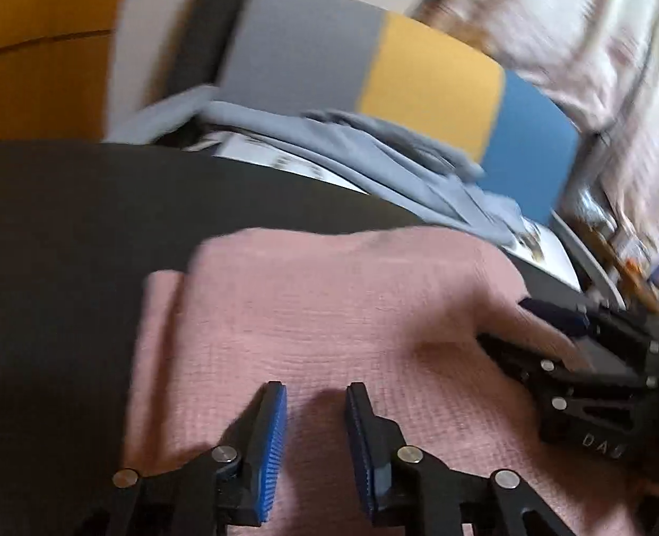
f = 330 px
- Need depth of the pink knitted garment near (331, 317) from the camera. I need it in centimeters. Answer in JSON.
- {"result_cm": 15.1}
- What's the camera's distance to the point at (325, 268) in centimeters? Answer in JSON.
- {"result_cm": 17.3}
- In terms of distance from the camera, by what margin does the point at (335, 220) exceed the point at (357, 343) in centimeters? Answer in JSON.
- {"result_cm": 16.9}
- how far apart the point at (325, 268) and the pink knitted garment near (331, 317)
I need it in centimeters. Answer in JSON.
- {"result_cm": 3.2}
